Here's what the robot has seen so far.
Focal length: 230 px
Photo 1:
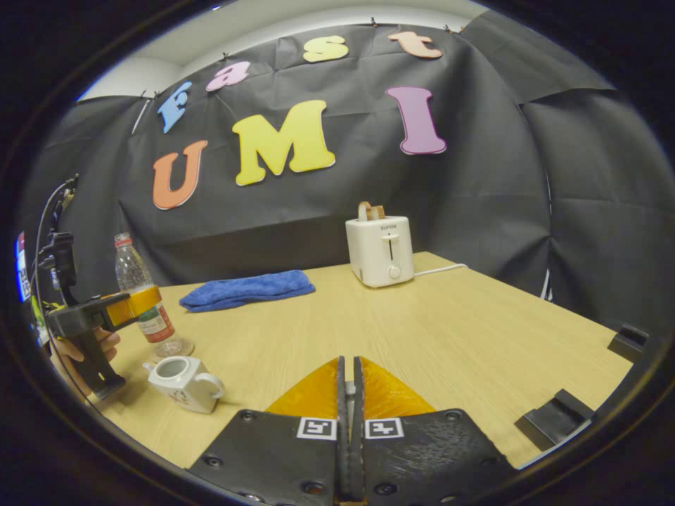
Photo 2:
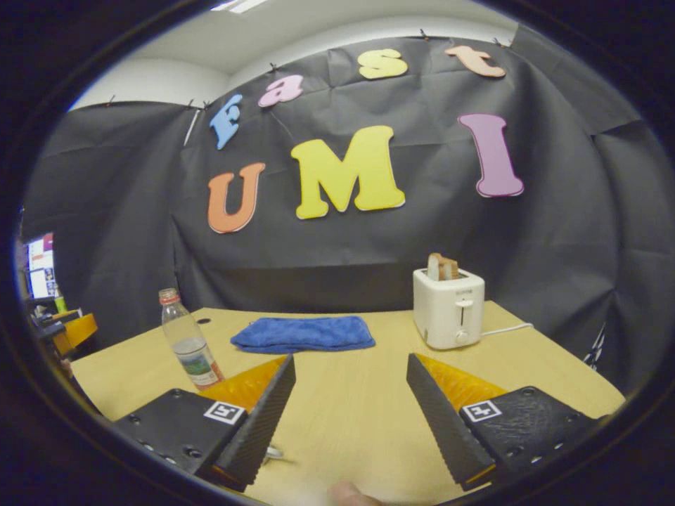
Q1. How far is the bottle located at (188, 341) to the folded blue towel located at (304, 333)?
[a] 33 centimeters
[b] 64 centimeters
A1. a

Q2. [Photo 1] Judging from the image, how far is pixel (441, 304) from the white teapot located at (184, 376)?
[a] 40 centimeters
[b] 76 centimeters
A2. a

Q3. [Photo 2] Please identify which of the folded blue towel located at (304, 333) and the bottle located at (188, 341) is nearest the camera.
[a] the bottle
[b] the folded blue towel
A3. a

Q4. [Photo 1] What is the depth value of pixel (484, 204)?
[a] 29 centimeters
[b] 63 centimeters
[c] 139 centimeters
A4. b

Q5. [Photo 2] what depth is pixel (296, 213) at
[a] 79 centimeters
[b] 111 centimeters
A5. a

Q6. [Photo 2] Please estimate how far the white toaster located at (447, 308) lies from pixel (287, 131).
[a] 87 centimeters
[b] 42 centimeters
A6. a

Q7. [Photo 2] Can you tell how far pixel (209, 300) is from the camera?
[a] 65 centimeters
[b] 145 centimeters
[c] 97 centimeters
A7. c

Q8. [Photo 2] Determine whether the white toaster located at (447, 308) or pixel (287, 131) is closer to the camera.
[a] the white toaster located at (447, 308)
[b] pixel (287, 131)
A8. a

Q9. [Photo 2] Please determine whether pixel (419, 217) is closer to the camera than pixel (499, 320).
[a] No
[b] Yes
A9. a

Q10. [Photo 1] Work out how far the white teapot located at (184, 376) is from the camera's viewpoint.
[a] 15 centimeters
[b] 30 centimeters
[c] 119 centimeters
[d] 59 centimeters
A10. a

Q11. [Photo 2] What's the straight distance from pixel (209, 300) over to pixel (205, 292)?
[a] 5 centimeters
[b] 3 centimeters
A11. a

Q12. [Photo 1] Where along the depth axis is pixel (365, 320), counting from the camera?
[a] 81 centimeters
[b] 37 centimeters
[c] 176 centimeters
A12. b

